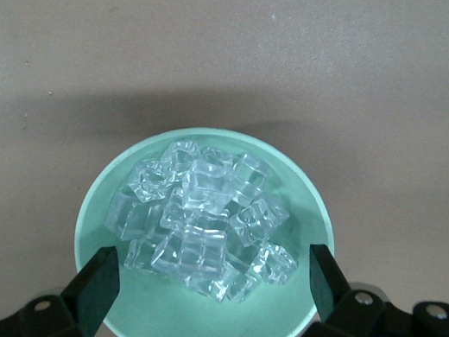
distance from camera to the ice near <273, 263> (centimetres): 20.4
Euclidean the bowl near <154, 306>–the ice near <273, 263> (centimetres): 7.7
the ice near <273, 263> width (real) (centimetres): 2.2
lens-to-bowl distance (centimetres): 20.2
